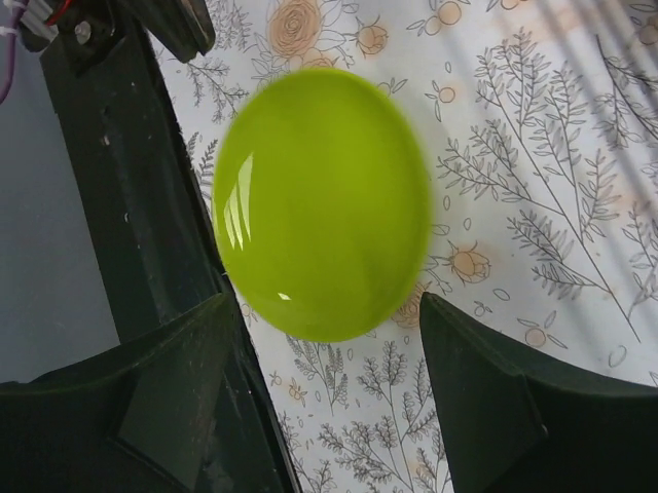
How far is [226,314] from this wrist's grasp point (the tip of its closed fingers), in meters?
0.036

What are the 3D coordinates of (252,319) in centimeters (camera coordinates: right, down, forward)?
(-5.3, 4.7, 27.6)

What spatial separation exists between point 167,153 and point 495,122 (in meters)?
0.238

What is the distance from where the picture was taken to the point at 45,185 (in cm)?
39.1

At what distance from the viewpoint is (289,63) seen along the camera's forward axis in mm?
258

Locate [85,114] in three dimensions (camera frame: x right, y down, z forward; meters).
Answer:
(-0.219, -0.123, 0.360)

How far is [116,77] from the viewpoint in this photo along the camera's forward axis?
1.116 ft

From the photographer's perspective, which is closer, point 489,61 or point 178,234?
point 489,61

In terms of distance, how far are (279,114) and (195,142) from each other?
0.088 meters

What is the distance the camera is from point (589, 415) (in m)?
0.052

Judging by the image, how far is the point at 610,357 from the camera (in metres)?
0.182

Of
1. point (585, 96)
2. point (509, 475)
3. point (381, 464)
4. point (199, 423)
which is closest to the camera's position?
point (509, 475)

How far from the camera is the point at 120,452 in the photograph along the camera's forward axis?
0.233 ft

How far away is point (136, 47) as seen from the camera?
13.00 inches

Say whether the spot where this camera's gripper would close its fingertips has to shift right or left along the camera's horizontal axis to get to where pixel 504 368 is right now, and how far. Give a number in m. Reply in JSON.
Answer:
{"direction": "right", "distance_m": 0.036}

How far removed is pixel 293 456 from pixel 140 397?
0.699 ft

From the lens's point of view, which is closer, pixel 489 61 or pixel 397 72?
pixel 489 61

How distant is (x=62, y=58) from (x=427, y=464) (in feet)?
1.492

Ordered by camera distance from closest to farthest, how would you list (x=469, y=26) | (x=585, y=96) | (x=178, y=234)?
(x=585, y=96), (x=469, y=26), (x=178, y=234)

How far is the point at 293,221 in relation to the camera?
247 millimetres

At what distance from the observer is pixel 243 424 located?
0.285 meters

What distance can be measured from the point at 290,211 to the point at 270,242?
0.078 ft

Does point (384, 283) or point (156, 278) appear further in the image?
point (156, 278)

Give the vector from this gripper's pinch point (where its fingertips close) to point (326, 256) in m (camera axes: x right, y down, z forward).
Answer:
(0.000, -0.016, 0.090)

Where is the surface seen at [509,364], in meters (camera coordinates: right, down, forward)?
(0.037, 0.023, 0.083)

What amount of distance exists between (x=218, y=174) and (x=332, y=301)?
0.108 meters

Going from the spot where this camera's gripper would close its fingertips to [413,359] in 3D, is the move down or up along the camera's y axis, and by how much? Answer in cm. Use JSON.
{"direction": "down", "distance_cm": 4.2}
